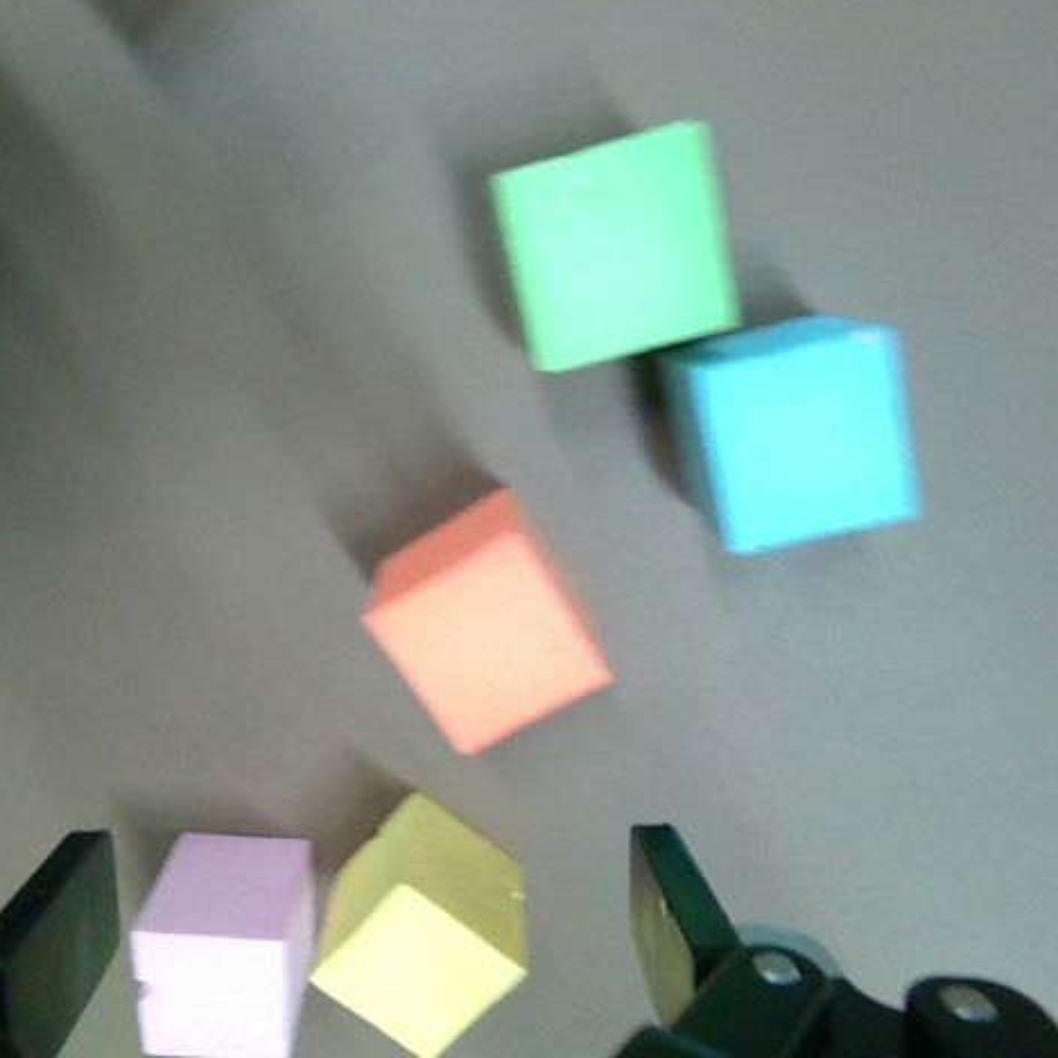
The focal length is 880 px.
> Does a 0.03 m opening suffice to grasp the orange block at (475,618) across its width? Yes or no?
No.
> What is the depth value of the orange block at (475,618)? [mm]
291
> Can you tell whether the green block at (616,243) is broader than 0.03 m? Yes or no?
Yes.
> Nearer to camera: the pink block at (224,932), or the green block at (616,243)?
green block
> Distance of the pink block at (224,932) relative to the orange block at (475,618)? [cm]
16
